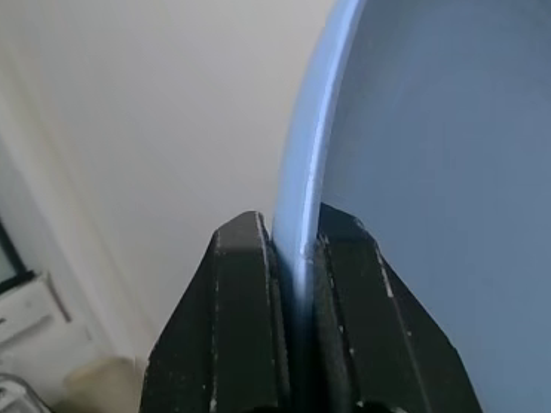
| the point at [468, 146] z distance from camera | 5.9 inches |
| the point at [321, 143] range from camera | 3.2 inches |
| deeper of the point at [544, 100] and the point at [346, 242] | the point at [544, 100] |
